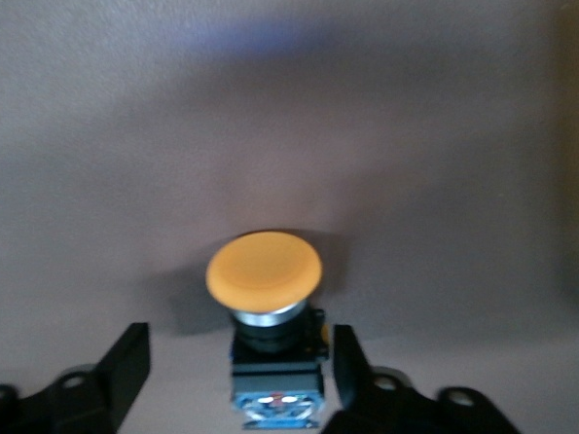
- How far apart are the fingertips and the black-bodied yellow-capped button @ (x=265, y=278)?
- 5.0 centimetres
